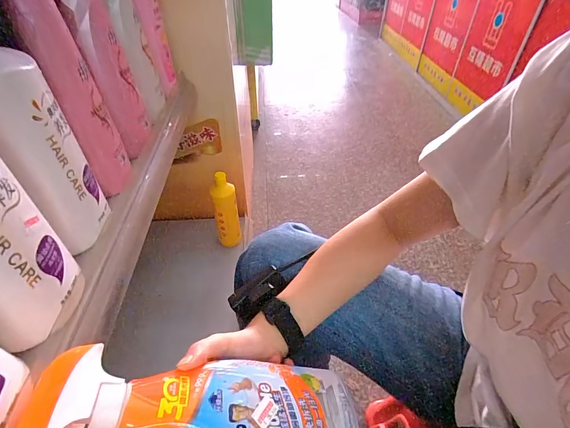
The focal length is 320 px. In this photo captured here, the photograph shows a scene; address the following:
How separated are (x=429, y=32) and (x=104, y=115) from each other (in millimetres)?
2678

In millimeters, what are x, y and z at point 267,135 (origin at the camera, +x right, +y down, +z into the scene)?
(-99, -432, 1759)

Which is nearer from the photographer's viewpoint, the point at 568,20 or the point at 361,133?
the point at 568,20

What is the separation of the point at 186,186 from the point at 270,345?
68.1cm

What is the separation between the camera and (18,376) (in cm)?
22.0

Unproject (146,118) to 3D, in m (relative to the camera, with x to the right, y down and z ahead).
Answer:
(-0.200, -0.137, 0.459)

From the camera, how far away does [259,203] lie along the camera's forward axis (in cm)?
129.4

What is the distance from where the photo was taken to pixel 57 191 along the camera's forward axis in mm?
288

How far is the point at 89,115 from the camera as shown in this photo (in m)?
0.342

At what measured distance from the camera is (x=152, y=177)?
2.770ft

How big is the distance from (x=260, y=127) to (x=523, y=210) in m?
1.642

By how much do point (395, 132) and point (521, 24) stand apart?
710mm

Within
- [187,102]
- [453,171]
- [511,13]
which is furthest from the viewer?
[511,13]

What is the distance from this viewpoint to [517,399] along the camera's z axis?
294 millimetres

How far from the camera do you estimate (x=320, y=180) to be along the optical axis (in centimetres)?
144.0

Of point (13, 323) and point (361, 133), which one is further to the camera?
point (361, 133)

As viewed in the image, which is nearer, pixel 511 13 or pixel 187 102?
pixel 187 102

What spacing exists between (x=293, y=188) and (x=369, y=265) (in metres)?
1.004

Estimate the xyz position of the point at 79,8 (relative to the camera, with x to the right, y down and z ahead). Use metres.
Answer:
(-0.219, -0.218, 0.338)

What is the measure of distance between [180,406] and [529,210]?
30.9 centimetres

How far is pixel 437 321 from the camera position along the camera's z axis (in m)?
0.421

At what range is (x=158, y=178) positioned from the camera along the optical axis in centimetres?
85.4

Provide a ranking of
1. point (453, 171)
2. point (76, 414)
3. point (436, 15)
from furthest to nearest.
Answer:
point (436, 15)
point (453, 171)
point (76, 414)
